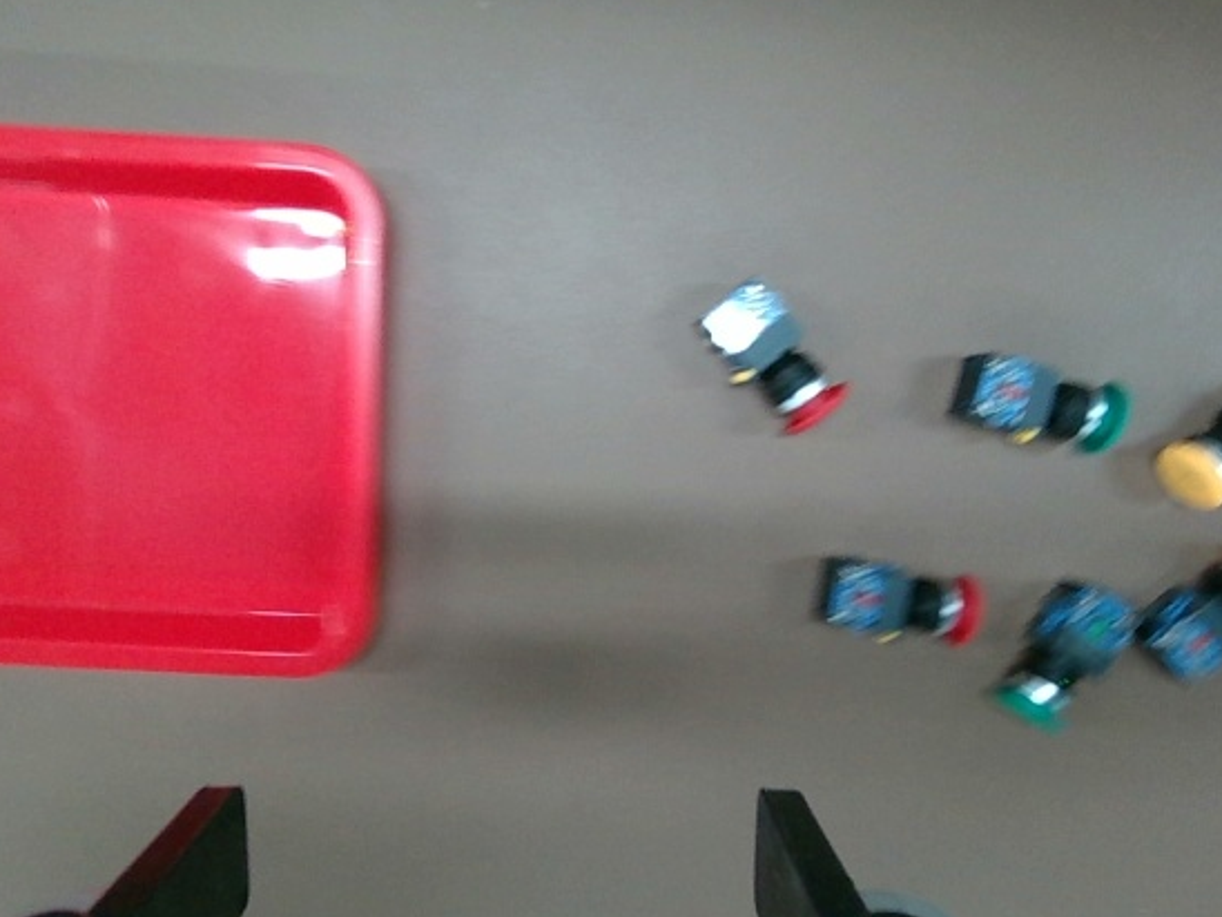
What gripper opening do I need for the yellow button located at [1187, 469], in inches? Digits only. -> 1.2
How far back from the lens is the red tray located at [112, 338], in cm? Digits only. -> 44.3
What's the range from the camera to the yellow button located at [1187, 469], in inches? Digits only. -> 17.7
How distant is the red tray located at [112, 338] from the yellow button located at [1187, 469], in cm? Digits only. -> 56.4
